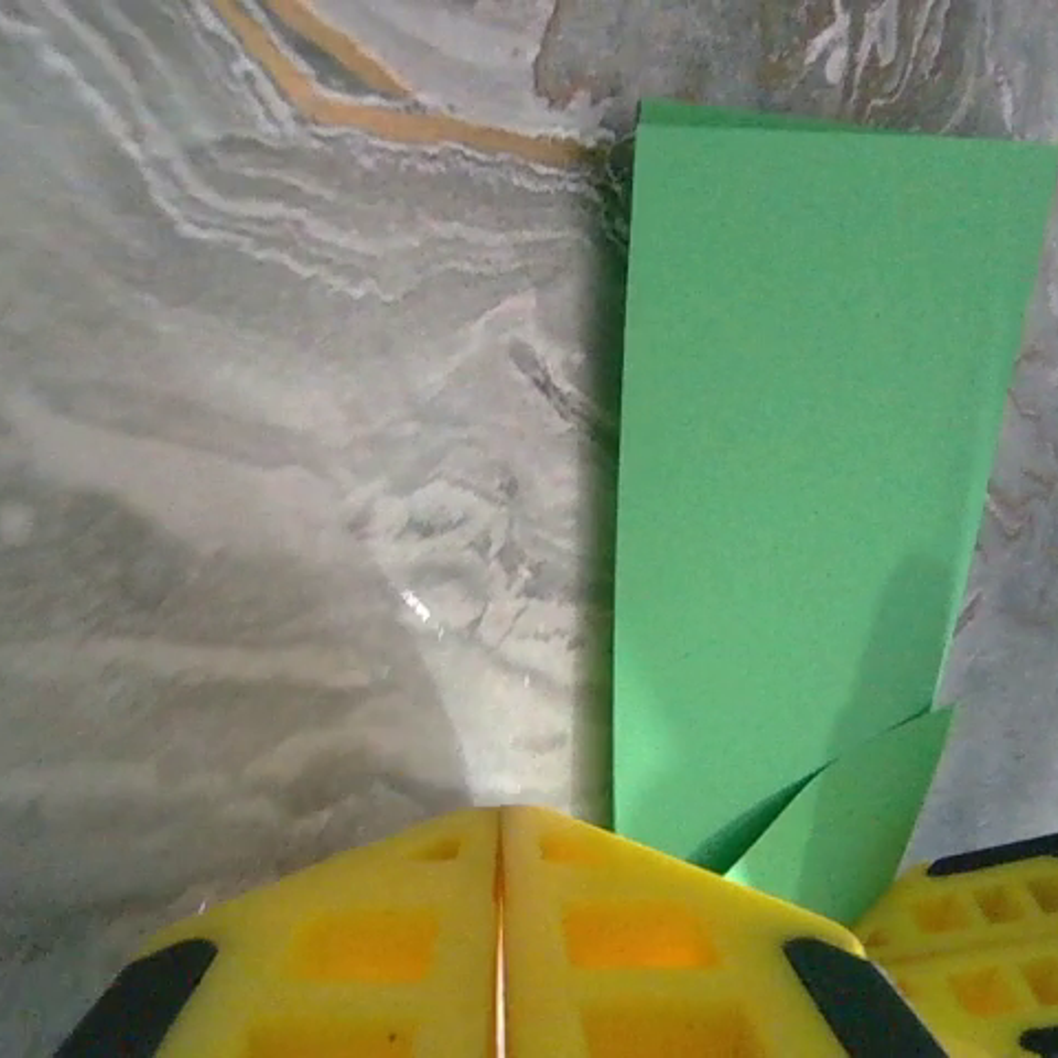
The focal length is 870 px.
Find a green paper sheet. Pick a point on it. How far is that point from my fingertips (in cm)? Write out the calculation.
Where the fingertips would meet: at (496, 855), depth ≈ 9.3 cm
Green paper sheet: at (829, 296), depth ≈ 11.0 cm
Ahead = object depth - fingertip depth = 11.0 - 9.3 = 1.7 cm
Right of the fingertips ≈ 4.3 cm
Down from the fingertips ≈ -6.5 cm
Straight-line distance = √(ahead² + right² + down²) = √(1.7² + 4.3² + (-6.5)²) = 8.0 cm
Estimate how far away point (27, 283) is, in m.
0.054
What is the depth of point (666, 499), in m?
0.101
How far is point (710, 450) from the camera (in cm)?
10.3
